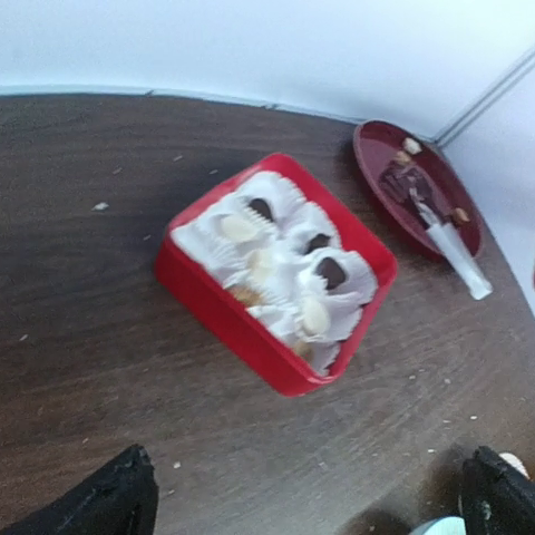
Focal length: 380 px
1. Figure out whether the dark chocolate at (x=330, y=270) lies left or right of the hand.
I'd say right.
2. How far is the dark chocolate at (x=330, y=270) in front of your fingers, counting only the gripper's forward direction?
Something like 30.3 centimeters.
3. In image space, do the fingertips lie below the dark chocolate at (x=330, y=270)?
Yes.
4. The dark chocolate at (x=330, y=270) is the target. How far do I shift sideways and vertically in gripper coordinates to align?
Go 2.2 centimeters right and 6.9 centimeters down.
